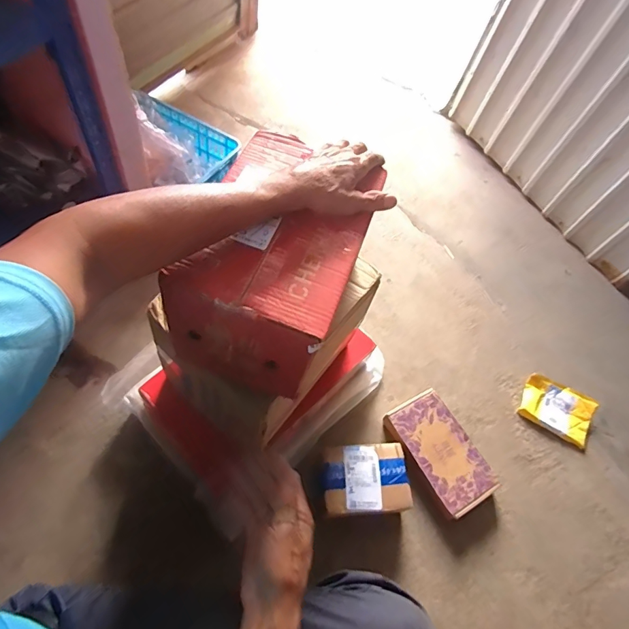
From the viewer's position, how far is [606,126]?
4.045 feet

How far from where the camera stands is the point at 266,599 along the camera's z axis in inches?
15.40

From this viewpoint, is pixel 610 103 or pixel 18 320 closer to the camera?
pixel 18 320

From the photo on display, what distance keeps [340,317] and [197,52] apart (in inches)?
57.07

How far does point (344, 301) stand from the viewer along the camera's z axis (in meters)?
0.695

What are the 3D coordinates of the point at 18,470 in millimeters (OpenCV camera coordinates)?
(-634, 333, 879)

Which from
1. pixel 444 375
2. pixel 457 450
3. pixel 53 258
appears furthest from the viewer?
pixel 444 375

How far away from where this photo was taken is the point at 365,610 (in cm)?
44.6

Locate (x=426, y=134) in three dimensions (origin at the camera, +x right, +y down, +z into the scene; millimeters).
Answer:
(431, -698, 1662)

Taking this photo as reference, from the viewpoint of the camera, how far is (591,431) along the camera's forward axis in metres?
1.138

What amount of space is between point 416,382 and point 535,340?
42.9 cm

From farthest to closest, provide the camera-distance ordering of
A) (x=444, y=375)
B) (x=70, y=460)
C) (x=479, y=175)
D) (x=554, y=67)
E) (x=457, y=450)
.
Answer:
1. (x=479, y=175)
2. (x=554, y=67)
3. (x=444, y=375)
4. (x=457, y=450)
5. (x=70, y=460)

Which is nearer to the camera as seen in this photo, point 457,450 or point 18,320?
point 18,320

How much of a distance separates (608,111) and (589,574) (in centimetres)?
118.0

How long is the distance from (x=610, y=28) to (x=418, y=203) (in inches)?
25.30

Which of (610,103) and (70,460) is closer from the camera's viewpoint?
(70,460)

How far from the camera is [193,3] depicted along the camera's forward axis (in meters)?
1.467

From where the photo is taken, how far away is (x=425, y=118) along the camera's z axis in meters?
1.704

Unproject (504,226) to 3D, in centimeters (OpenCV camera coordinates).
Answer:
(62.7, -29.2, 143.6)

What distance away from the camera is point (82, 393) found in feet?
3.218

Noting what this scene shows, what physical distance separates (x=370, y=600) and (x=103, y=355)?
2.801ft

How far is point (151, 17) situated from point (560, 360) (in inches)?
65.16

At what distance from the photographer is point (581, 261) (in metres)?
1.406
